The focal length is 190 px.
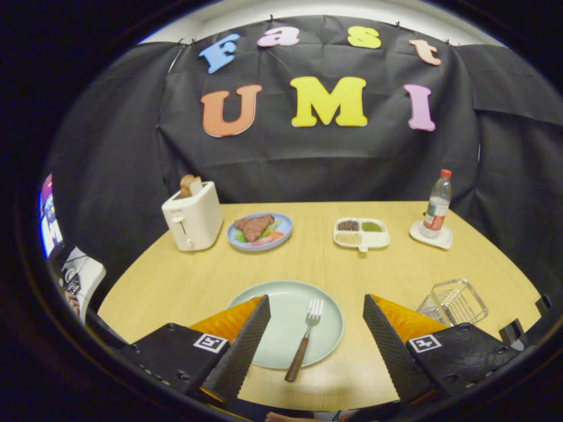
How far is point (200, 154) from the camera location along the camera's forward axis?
85.8cm

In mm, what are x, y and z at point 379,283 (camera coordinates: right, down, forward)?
(195, 174, 324)

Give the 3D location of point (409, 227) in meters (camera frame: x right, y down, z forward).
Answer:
(0.409, 0.059, 0.508)

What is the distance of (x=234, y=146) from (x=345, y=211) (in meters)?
0.62

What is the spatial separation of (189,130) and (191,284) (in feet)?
2.70

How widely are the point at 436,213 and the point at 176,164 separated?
1.14m

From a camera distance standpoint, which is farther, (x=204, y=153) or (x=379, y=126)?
(x=204, y=153)

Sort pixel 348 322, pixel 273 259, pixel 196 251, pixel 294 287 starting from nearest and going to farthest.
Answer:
1. pixel 348 322
2. pixel 294 287
3. pixel 273 259
4. pixel 196 251

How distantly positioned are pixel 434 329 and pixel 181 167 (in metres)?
1.09

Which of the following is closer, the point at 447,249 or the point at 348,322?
the point at 348,322

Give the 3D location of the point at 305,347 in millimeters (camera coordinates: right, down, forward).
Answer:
(20, 230, 205)

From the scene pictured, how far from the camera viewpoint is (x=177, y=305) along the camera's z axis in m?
0.30

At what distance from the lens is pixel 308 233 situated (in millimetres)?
565

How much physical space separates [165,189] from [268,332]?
93.6 centimetres

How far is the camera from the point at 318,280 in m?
0.37

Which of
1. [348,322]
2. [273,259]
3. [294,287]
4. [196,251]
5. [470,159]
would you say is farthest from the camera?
[470,159]

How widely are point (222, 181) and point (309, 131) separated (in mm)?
502

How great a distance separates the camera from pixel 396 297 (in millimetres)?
275

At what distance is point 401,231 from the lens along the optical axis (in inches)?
19.52

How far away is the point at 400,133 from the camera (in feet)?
2.30

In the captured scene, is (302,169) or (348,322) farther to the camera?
(302,169)

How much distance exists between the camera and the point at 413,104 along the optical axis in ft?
1.99

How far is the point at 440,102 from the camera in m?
0.54
